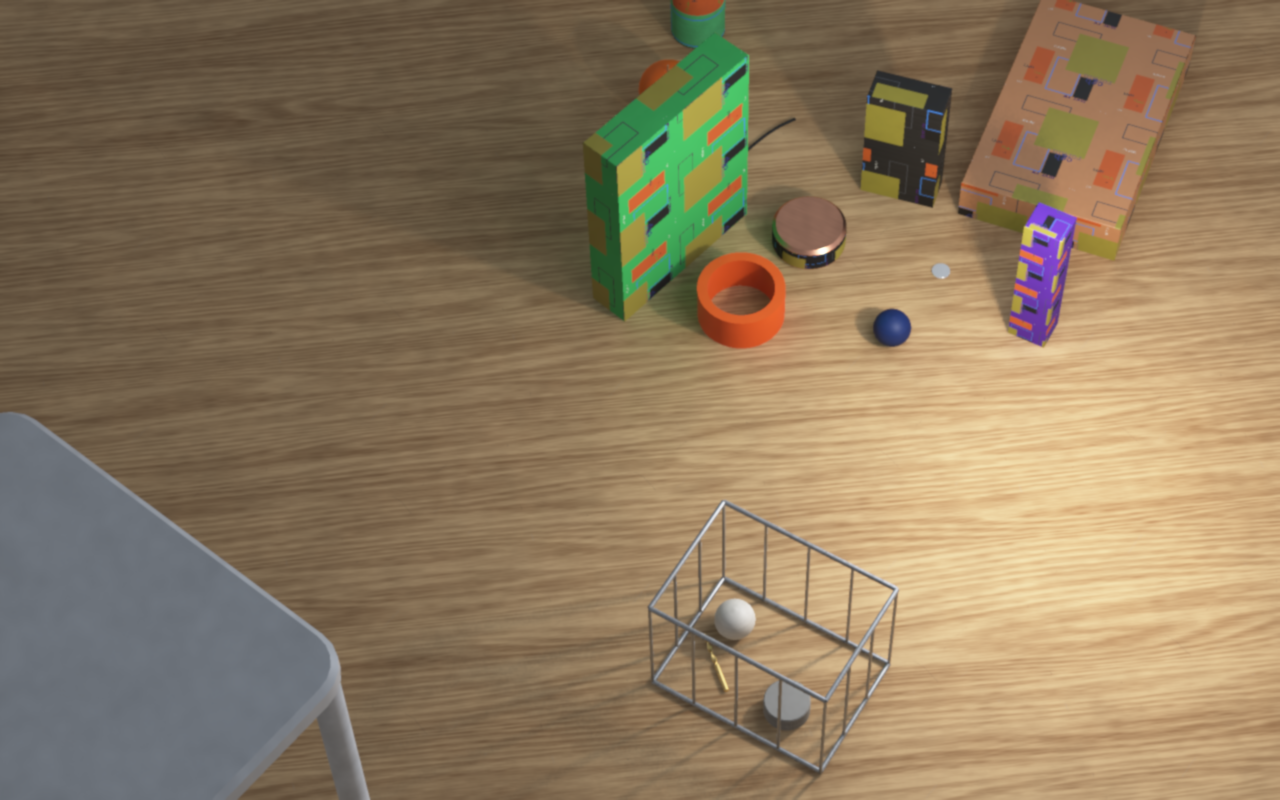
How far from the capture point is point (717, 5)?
320.5 centimetres

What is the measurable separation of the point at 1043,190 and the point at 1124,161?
104 millimetres

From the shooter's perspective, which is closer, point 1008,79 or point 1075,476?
point 1075,476

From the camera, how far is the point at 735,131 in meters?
2.970

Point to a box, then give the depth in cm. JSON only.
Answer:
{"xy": [667, 175], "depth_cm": 290.6}

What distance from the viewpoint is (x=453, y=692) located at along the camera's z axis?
2783 millimetres

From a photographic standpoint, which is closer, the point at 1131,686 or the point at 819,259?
the point at 1131,686

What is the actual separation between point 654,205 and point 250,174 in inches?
21.20

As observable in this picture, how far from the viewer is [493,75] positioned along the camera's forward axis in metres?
3.246

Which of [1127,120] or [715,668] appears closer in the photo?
[715,668]

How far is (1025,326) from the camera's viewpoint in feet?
9.811

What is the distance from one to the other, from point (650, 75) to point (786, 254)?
0.932 feet

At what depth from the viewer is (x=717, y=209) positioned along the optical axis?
3.052 metres

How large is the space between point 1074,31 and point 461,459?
0.903 m

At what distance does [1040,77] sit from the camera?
3146 millimetres

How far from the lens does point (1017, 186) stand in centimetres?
305.7

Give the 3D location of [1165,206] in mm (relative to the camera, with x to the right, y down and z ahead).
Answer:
(609, -224, 3111)

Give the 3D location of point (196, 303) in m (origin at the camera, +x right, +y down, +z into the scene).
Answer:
(-0.507, -0.110, 3.068)
